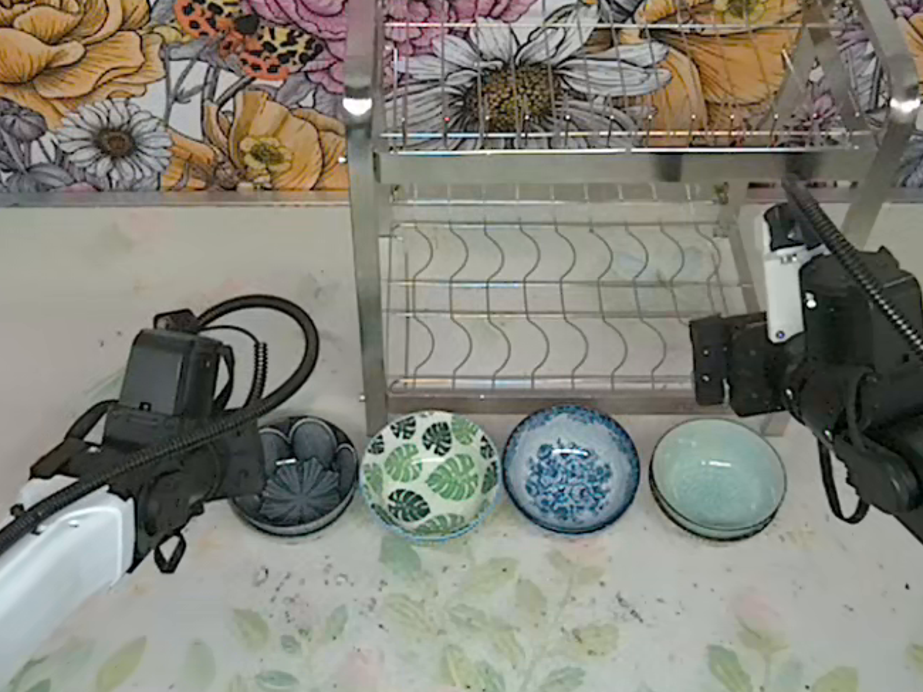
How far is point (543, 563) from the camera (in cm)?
95.3
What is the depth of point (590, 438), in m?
0.970
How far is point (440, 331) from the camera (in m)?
1.062
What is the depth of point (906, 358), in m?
0.619
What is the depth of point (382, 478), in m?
0.951
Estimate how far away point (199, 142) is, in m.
1.205
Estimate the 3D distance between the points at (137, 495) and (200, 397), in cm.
11.0
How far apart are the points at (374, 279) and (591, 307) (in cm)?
30.1
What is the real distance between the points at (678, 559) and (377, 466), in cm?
28.1
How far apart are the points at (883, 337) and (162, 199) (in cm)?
88.5
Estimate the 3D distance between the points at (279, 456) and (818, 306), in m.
0.517
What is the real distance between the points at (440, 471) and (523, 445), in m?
0.079
